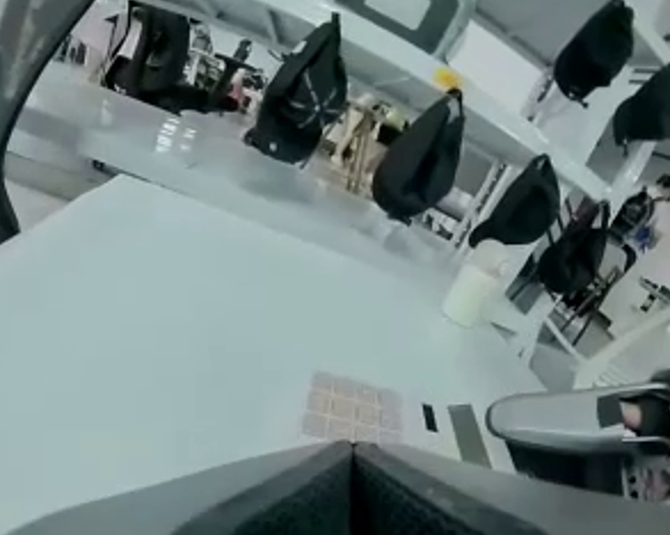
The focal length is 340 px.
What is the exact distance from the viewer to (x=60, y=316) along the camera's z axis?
8.08 inches

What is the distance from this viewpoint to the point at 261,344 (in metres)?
0.282

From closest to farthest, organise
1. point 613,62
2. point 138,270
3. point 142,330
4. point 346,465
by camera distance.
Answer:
point 346,465 < point 142,330 < point 138,270 < point 613,62

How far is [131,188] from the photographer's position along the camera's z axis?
0.426 m

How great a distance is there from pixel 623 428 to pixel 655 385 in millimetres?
34

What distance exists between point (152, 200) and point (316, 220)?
37.2cm

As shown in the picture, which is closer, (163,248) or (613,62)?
(163,248)

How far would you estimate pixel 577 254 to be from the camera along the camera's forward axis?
76.8 centimetres

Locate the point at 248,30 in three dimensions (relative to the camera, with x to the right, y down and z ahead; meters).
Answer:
(-0.290, -0.788, 1.010)

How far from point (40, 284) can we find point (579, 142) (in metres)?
1.559

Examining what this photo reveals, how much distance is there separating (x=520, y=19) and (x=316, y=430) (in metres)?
1.309

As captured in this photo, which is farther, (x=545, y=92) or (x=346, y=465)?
(x=545, y=92)

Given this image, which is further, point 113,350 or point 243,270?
point 243,270

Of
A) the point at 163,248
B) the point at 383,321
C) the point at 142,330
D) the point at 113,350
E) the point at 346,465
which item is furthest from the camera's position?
the point at 383,321

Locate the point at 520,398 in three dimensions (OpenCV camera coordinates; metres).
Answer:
(0.118, 0.083, 0.195)

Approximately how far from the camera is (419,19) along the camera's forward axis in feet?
1.989

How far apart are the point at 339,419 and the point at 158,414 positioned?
0.413ft

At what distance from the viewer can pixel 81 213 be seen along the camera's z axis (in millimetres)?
326

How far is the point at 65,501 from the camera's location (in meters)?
0.115

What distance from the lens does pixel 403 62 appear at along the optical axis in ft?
1.904

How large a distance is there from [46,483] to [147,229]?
0.289 metres

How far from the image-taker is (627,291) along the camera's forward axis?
3332mm

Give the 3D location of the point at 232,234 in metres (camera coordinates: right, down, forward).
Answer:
(-0.135, -0.044, 0.445)
